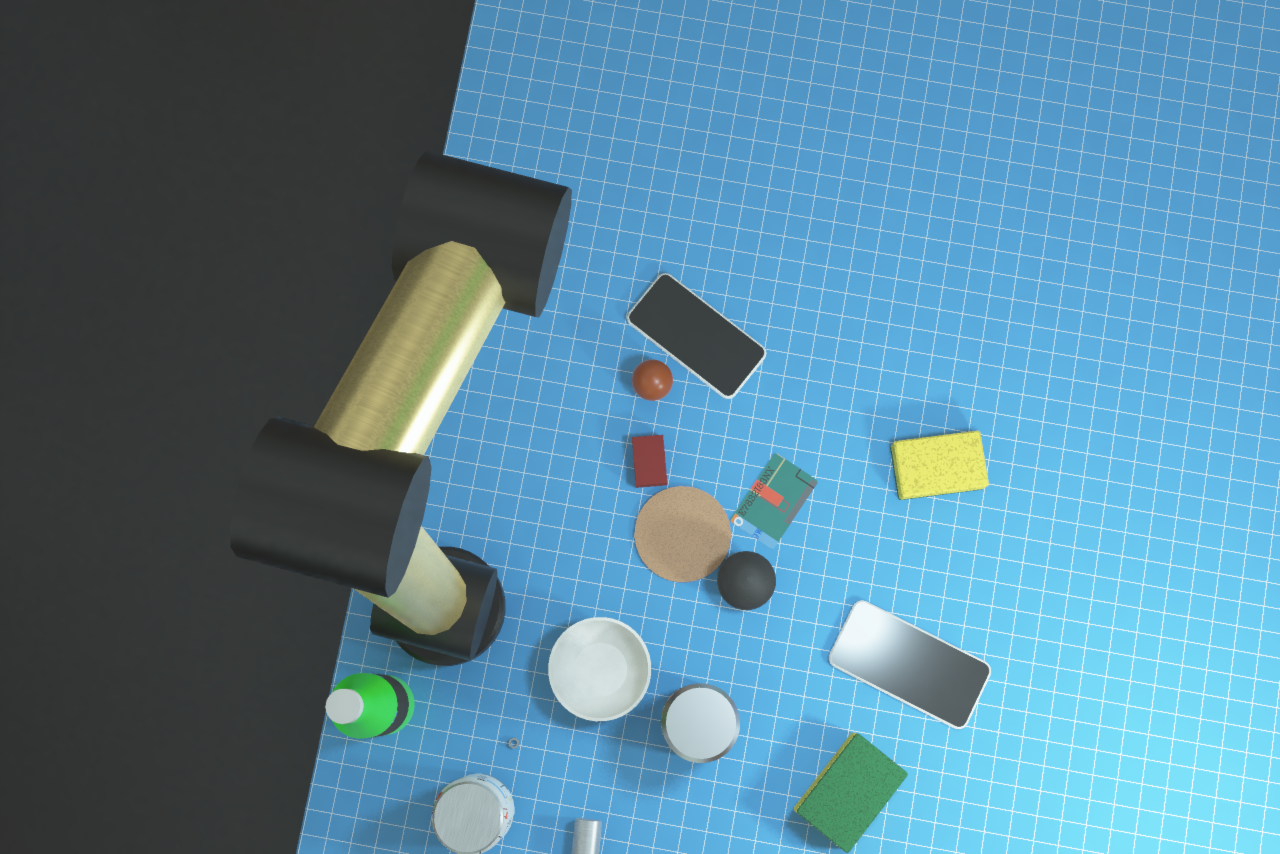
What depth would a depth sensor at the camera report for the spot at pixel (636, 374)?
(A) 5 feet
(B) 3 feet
A
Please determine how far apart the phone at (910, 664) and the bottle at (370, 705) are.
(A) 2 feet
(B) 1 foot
A
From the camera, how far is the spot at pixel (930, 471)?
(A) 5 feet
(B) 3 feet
A
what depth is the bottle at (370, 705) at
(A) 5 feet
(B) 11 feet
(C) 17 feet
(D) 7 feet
A
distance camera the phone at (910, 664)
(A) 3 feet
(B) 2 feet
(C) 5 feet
C
